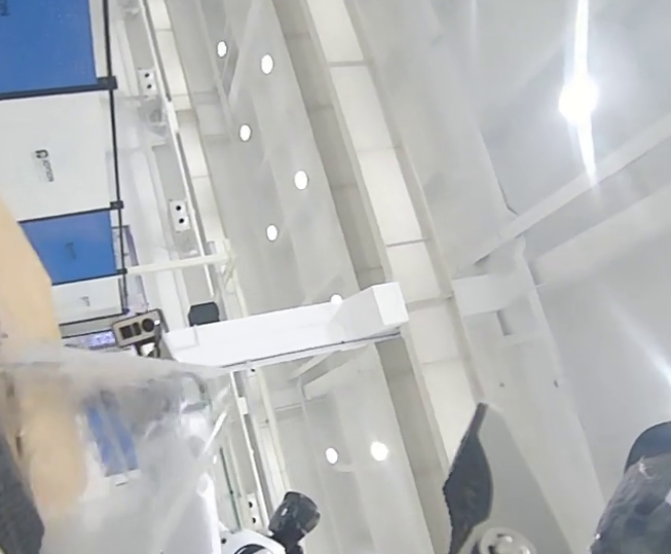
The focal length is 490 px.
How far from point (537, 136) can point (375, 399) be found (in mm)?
3579

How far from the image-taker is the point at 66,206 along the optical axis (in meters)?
3.855

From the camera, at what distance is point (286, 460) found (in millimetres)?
7684

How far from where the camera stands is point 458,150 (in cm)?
645.9

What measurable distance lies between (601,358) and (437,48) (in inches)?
154.03

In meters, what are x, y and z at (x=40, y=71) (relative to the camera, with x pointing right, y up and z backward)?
(-1.665, 1.202, -2.758)

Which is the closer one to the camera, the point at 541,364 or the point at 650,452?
the point at 650,452

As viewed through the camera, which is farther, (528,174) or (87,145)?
(528,174)

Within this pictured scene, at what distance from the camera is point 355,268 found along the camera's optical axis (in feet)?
23.096

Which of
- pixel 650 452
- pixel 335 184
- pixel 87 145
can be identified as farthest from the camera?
pixel 335 184

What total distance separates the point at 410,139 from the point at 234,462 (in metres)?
5.213

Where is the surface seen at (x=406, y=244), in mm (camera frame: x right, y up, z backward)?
(862, 383, -6712)

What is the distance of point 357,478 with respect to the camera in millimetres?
7025

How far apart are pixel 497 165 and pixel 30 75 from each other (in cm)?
488.9

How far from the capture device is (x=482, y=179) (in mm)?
6260

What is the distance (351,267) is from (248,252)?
1907mm

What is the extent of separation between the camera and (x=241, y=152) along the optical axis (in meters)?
8.261

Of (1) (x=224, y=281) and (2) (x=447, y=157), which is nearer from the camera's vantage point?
(2) (x=447, y=157)

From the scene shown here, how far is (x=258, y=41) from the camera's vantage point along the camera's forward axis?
25.497 feet

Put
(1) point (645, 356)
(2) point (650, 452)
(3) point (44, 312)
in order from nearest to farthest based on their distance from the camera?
(3) point (44, 312), (2) point (650, 452), (1) point (645, 356)

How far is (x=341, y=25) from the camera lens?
7.307m

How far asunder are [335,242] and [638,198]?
10.951ft

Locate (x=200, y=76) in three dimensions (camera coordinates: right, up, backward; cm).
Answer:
(-217.3, 322.8, -836.9)
